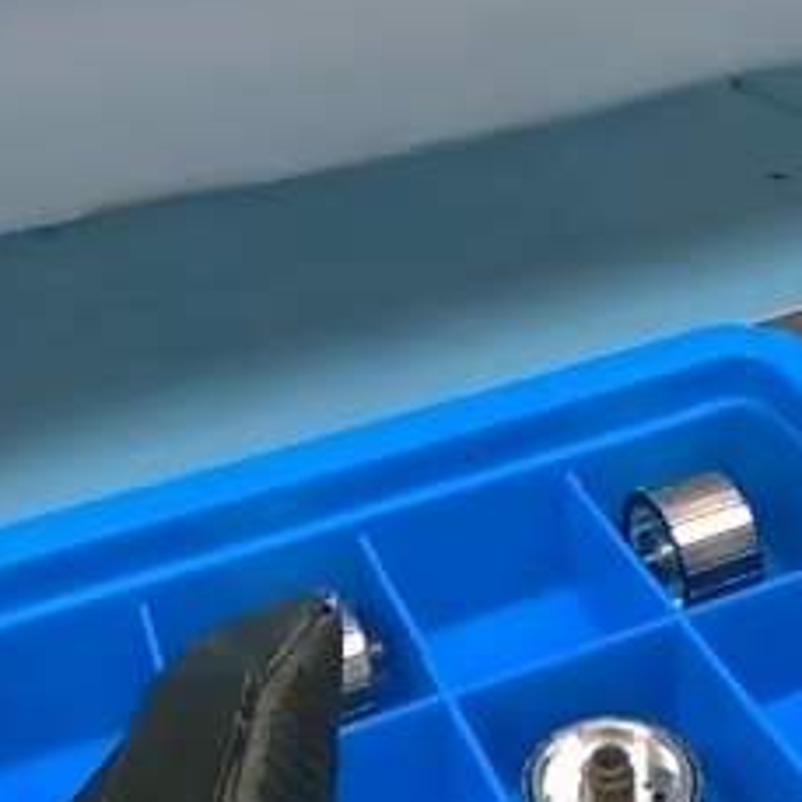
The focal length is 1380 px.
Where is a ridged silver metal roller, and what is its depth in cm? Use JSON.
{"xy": [695, 534], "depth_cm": 32.9}
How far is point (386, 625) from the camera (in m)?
0.32
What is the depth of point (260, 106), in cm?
59.4
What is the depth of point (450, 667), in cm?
32.7
